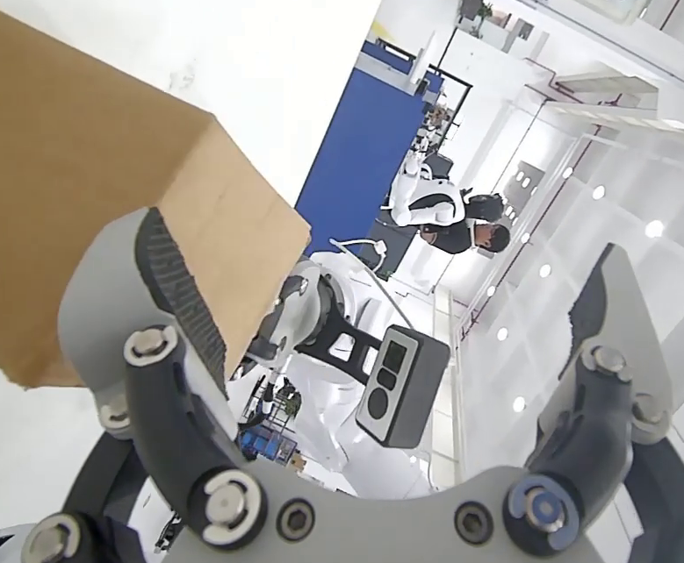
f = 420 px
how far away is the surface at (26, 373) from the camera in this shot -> 4.4 in.
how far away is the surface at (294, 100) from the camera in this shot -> 16.6 in.
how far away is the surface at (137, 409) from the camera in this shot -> 2.8 in.
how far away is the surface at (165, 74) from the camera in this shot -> 8.5 in.
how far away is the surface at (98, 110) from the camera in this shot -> 4.4 in.
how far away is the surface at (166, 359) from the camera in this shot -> 3.0 in.
